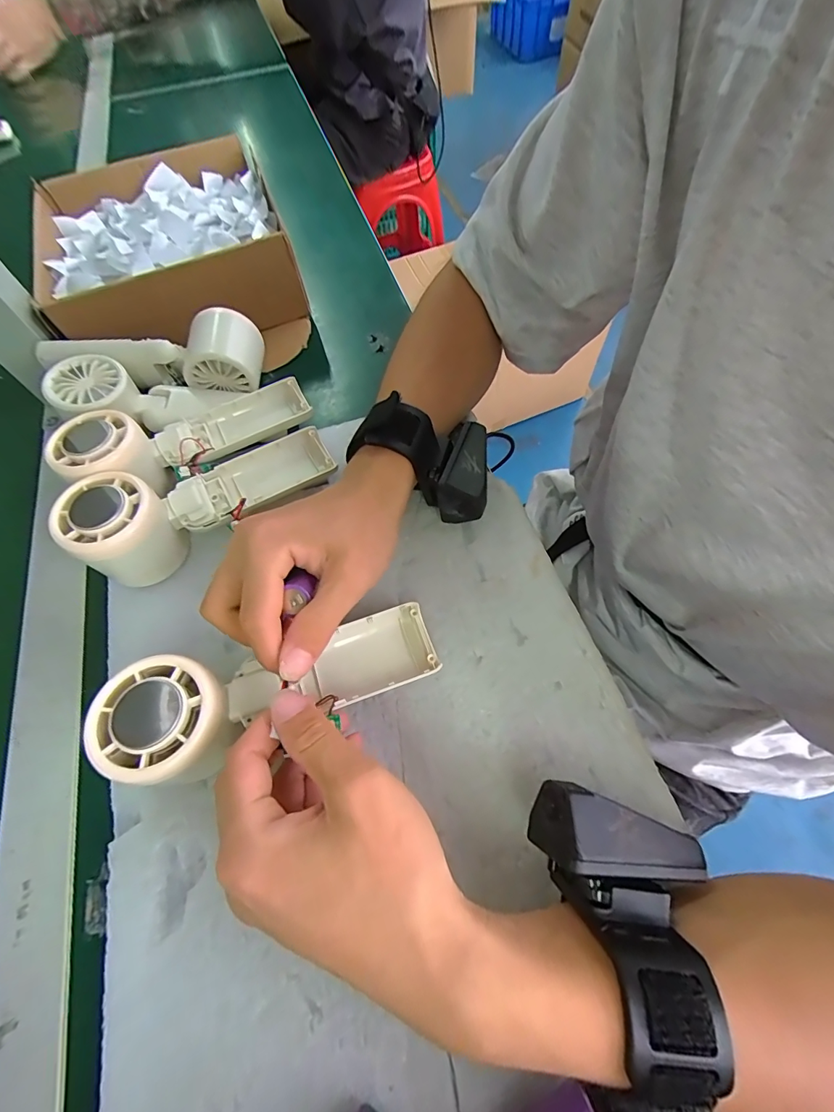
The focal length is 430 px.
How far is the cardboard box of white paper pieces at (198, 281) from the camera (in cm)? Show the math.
Opposite edges: (33, 292), (306, 292)
Actual size ≈ 26.0 cm
Size in the image = 306 - 33 = 273 px
Distance = focal length · actual size / size in the image = 430 · 26.0 / 273 = 41.0 cm
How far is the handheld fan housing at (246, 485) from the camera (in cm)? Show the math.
Opposite edges: (48, 529), (337, 467)
Actual size ≈ 19.5 cm
Size in the image = √((337 - 48)² + (529 - 467)²) = 296 px
Distance = focal length · actual size / size in the image = 430 · 19.5 / 296 = 28.3 cm
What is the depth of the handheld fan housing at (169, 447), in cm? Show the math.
Opposite edges: (47, 462), (309, 418)
Actual size ≈ 19.0 cm
Size in the image = √((309 - 47)² + (462 - 418)²) = 266 px
Distance = focal length · actual size / size in the image = 430 · 19.0 / 266 = 30.7 cm
